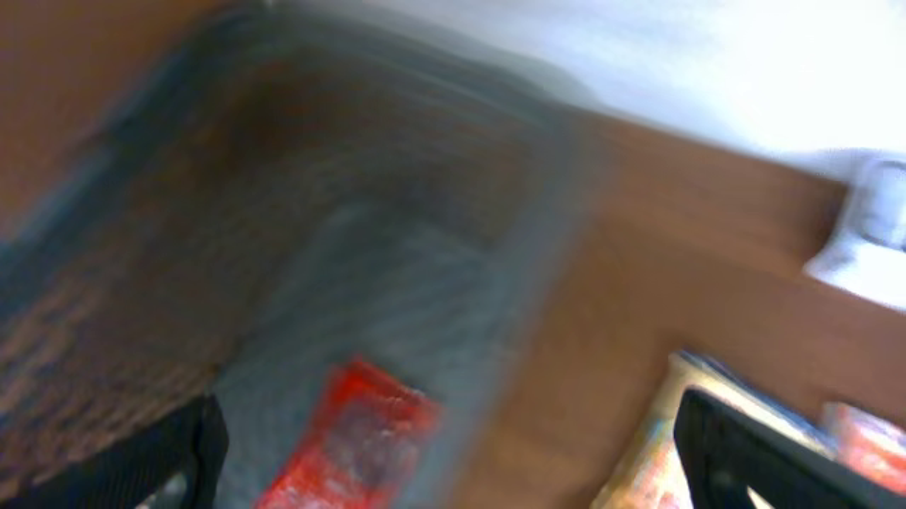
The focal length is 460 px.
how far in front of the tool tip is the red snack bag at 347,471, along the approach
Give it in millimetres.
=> ~239 mm
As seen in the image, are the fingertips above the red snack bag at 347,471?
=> yep
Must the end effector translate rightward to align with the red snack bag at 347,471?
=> nope
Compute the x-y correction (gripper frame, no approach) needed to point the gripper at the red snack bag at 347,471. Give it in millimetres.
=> left by 104 mm, down by 316 mm
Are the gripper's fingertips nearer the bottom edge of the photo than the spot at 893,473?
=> nope
